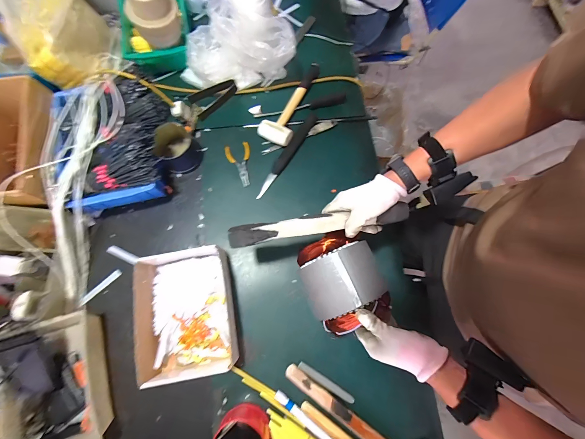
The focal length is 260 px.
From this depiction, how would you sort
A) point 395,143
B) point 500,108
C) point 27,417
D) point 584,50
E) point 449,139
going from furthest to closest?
point 395,143 > point 27,417 > point 449,139 > point 500,108 > point 584,50

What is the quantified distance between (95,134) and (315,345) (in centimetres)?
66.6

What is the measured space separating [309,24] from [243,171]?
0.52 m

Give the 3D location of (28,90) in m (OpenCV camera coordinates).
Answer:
(-0.583, -0.285, 0.577)

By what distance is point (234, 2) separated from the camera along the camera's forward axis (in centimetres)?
62.7

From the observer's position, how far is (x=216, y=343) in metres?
0.56

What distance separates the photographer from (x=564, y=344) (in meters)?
0.23

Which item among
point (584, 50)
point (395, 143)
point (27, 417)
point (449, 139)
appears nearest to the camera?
point (584, 50)

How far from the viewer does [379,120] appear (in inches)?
46.77

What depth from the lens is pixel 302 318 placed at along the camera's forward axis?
0.59 metres

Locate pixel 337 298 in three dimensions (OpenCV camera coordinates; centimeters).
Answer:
(7.9, 14.0, 46.1)

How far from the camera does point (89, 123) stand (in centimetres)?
55.6

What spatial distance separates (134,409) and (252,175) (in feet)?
1.87

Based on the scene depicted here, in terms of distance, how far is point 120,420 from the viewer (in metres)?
0.54

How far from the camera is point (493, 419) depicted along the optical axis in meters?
0.32

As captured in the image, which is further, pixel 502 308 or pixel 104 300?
pixel 104 300

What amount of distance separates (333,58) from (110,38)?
64.8cm

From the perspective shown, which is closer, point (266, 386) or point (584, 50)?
point (584, 50)

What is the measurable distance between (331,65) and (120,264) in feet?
2.62

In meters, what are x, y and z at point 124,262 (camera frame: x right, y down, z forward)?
(-0.394, 0.100, 0.612)

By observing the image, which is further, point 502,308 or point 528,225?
point 502,308

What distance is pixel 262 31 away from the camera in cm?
66.2

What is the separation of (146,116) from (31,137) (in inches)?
10.78
